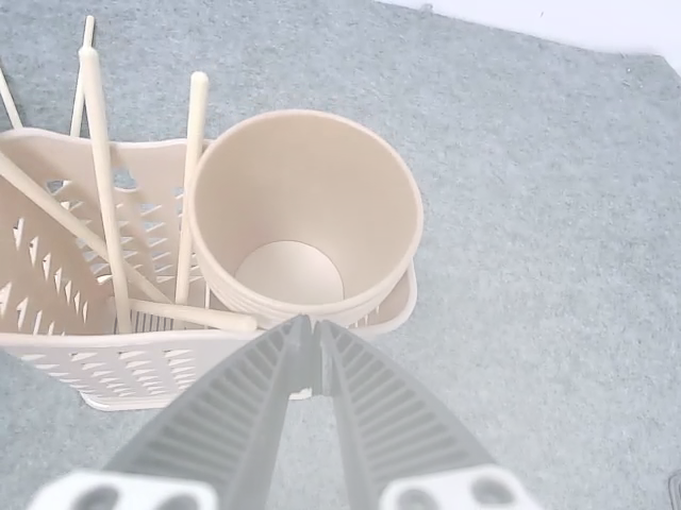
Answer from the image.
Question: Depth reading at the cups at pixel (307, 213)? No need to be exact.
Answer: 0.21 m

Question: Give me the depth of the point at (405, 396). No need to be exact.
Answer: 0.10 m

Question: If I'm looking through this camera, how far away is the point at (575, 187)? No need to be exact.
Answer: 0.43 m

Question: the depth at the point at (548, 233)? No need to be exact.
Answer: 0.40 m

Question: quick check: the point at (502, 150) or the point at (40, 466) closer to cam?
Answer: the point at (40, 466)

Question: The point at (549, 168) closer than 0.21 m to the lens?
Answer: no

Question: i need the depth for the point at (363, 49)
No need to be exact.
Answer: 0.45 m

